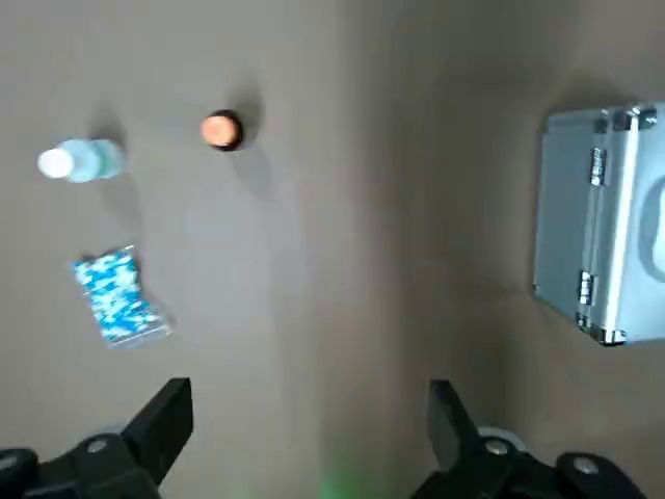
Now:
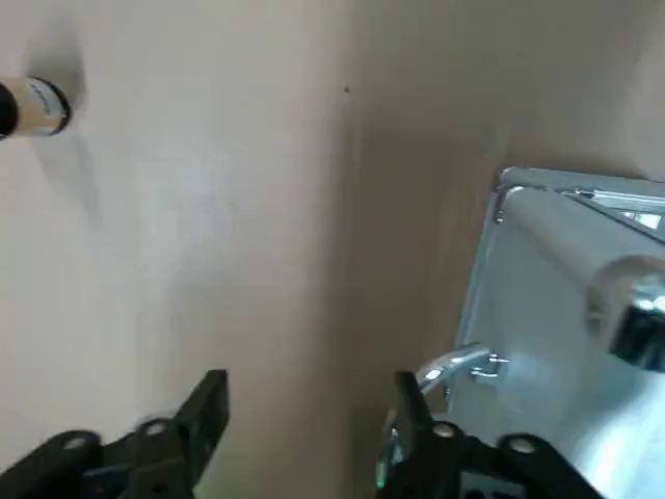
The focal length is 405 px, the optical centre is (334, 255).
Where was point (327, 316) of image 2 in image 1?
[442, 245]
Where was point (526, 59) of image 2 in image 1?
[552, 37]
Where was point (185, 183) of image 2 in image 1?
[334, 165]
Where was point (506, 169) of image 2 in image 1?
[552, 115]
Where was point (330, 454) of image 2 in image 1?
[457, 360]
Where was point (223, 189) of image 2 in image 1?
[360, 164]
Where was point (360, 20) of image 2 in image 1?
[439, 34]
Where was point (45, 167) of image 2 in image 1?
[238, 172]
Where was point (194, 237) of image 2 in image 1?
[342, 203]
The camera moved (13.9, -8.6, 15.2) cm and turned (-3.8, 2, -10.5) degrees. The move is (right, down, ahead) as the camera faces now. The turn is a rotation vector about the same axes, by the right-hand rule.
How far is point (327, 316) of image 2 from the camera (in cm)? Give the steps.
In image 1: (442, 245)
Lens distortion: small
Without the rotation = (442, 245) rotated by (3.8, -2, 10.5) degrees = (430, 237)
Parallax in x = 430 − 327 = 103 px
Pixels from centre = 430 − 334 = 96 px
Depth = (focal length × move right − pixels from centre × move ahead) / parallax = (405 × 13.9 − 96 × 15.2) / 103 = (5629.5 − 1459.2) / 103 = 4170.3 / 103 = 40.5 cm
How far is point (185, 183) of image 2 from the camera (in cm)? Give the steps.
In image 1: (334, 165)
Lens distortion: small
Without the rotation = (334, 165) rotated by (3.8, -2, 10.5) degrees = (339, 137)
Parallax in x = 339 − 185 = 154 px
Pixels from centre = 339 − 334 = 5 px
Depth = (focal length × move right − pixels from centre × move ahead) / parallax = (405 × 13.9 − 5 × 15.2) / 154 = (5629.5 − 76) / 154 = 5553.5 / 154 = 36.1 cm
